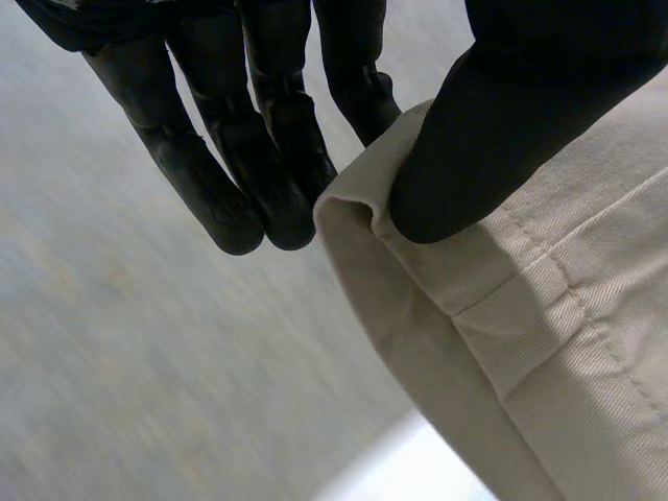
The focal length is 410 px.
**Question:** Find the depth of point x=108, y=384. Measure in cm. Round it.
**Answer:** approx. 51 cm

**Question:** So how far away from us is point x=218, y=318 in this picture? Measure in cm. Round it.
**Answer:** approx. 55 cm

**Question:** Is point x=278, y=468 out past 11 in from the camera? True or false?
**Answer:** true

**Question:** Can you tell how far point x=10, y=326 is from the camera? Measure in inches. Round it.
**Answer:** approx. 19 in

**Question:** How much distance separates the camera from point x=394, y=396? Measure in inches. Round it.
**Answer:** approx. 24 in

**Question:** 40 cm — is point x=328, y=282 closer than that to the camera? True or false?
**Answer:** false

